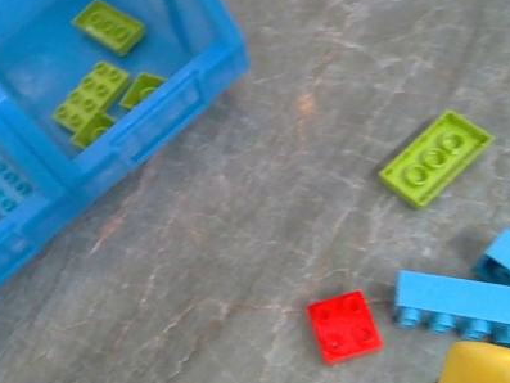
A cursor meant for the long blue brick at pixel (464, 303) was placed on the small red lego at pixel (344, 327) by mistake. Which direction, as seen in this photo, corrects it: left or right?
right

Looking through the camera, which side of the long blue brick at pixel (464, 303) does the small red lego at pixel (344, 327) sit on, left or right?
left

